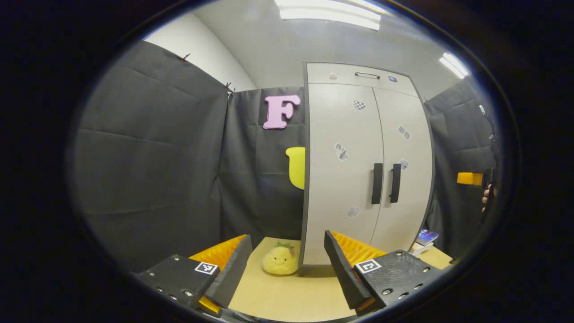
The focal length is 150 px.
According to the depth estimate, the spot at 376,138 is forty-three centimetres from the camera.
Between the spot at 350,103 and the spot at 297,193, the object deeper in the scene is the spot at 297,193.
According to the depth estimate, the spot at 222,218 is one hundred six centimetres from the camera.
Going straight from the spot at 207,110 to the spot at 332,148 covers one hundred ten centimetres.
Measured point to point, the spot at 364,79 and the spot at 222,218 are one hundred forty-three centimetres apart.
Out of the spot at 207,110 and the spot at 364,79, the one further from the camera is the spot at 207,110.
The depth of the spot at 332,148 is forty-six centimetres.
